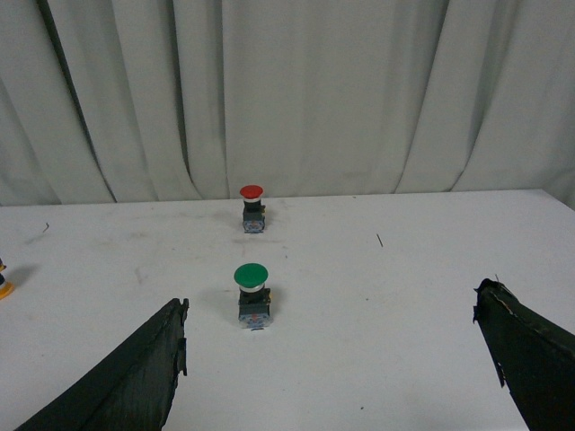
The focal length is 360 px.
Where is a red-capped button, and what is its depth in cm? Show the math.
Pixel: (250, 192)
Edges: (240, 192), (262, 192)
Apparent span = 262 - 240 = 22 px
Actual span: about 3.6 cm
Depth = focal length * actual span / apparent span = 360 * 3.6 / 22 = 58.9 cm
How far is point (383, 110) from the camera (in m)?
0.62
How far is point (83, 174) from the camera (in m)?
0.66
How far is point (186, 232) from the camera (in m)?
0.62
